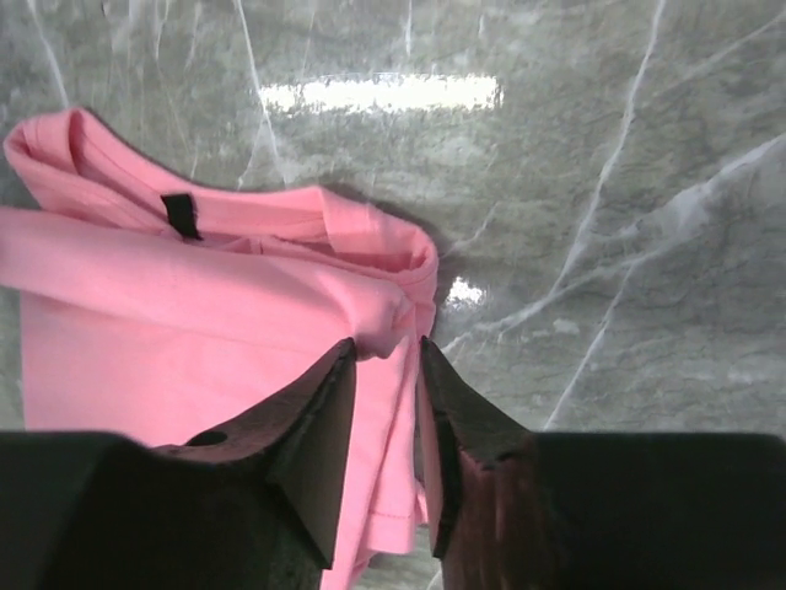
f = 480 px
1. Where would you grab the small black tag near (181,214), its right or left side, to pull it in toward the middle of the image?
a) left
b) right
b) right
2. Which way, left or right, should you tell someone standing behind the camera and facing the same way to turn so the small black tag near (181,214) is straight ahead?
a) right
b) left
b) left
